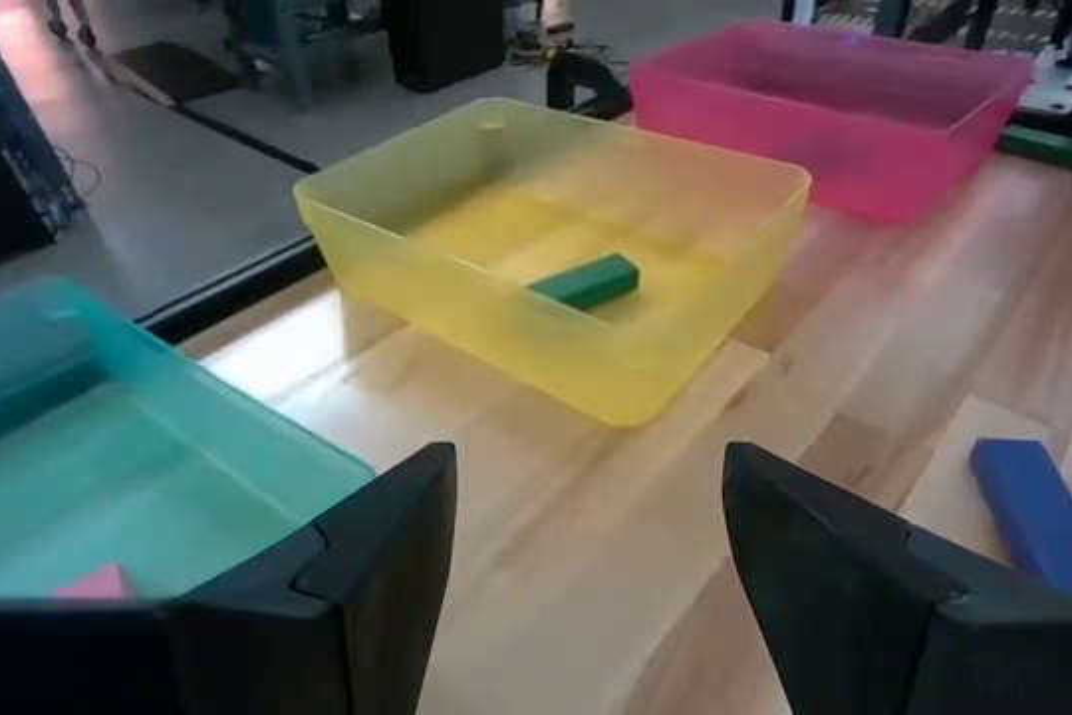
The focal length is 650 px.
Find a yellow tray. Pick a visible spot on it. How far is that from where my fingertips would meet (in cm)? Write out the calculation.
Where the fingertips would meet: pixel (598, 476), depth ≈ 11.0 cm
Yellow tray: pixel (519, 189), depth ≈ 49.8 cm
Forward = object depth − fingertip depth = 49.8 − 11.0 = 38.8 cm
Right of the fingertips ≈ -2.5 cm
Down from the fingertips ≈ -15.4 cm
Straight-line distance = √(forward² + right² + down²) = √(38.8² + (-2.5)² + (-15.4)²) = 41.8 cm
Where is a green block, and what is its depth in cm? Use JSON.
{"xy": [602, 279], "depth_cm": 37.9}
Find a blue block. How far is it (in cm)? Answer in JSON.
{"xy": [1047, 535], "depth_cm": 23.5}
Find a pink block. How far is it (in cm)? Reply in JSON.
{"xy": [108, 576], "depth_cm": 24.4}
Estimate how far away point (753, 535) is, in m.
0.094
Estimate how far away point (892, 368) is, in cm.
33.0
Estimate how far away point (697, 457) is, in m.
0.296
